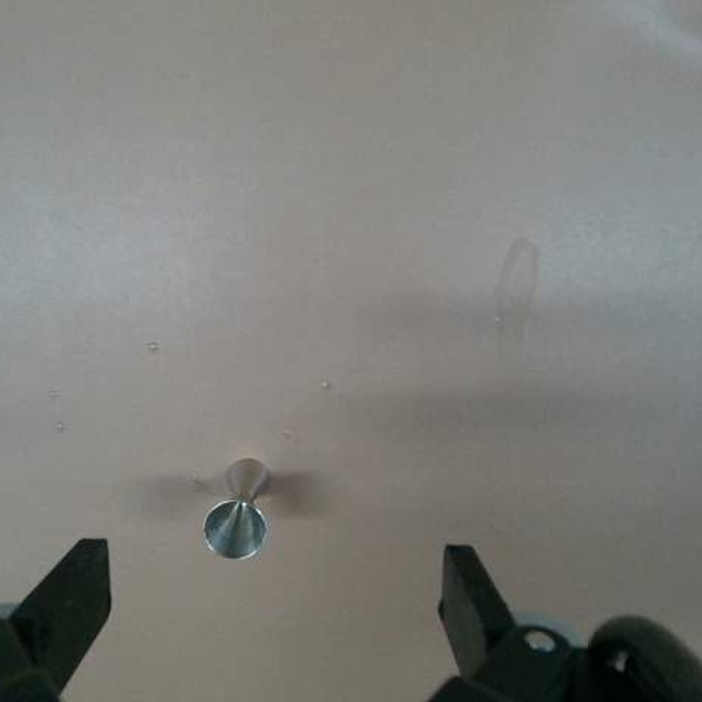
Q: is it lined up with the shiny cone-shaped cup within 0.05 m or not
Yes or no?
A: no
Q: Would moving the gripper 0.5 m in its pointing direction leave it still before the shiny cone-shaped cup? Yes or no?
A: no
